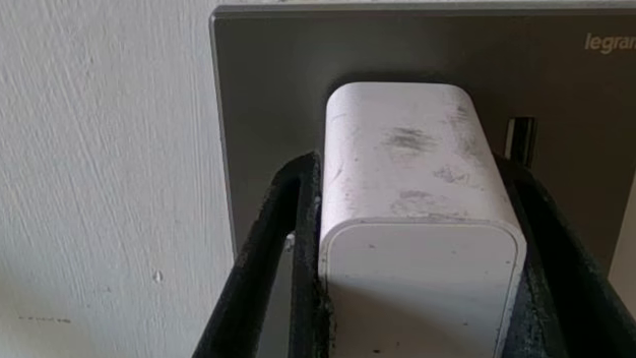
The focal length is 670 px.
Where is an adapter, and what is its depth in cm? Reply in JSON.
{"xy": [418, 235], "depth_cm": 9.4}
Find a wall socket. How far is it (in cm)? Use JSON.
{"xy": [442, 47], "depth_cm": 12.9}
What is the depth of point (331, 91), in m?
0.13
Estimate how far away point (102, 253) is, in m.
0.16
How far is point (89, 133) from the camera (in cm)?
14.2
